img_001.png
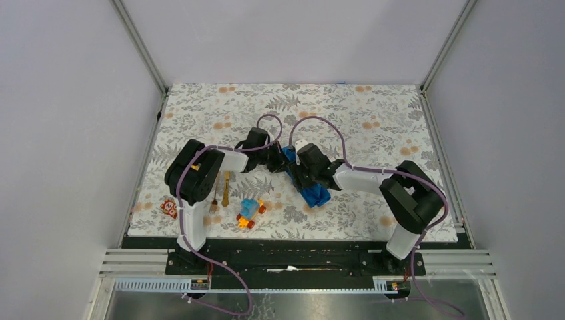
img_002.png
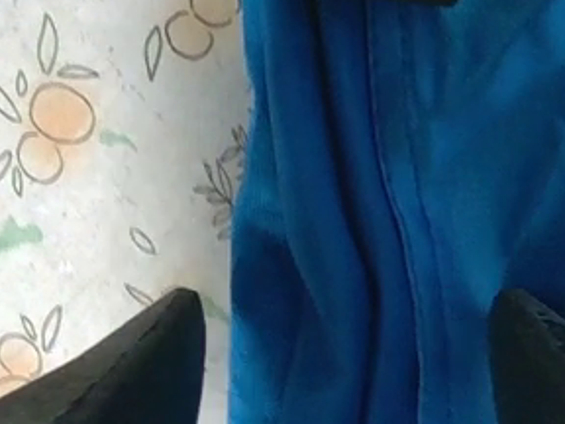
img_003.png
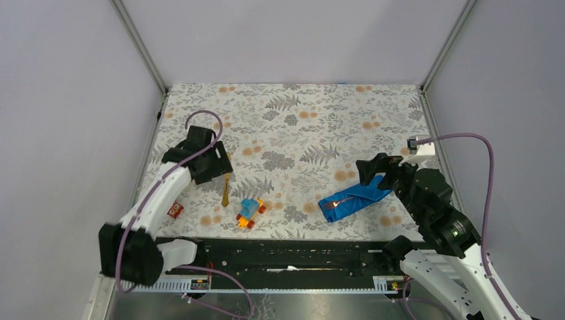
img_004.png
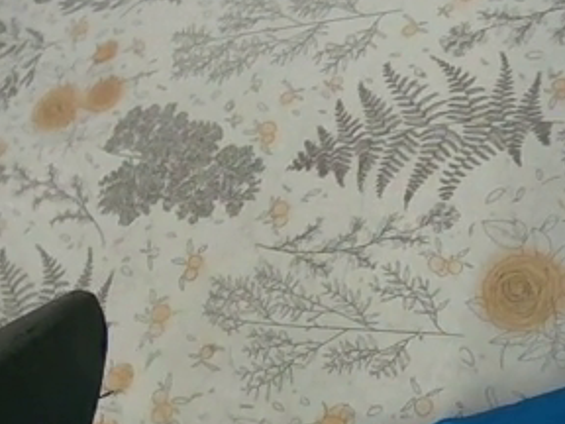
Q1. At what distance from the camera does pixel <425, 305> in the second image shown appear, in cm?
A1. 15.2 centimeters.

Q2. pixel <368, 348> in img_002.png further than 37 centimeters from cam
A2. Nope.

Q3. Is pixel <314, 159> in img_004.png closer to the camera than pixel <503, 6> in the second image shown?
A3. Nope.

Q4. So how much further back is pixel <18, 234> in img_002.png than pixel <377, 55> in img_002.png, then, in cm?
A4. 2.5 centimeters.

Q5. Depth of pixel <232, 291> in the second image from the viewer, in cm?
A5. 16.0 centimeters.

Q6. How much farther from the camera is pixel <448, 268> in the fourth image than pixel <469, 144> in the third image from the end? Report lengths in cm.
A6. 30.8 centimeters.

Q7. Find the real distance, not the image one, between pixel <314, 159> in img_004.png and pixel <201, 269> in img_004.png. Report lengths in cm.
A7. 9.5 centimeters.

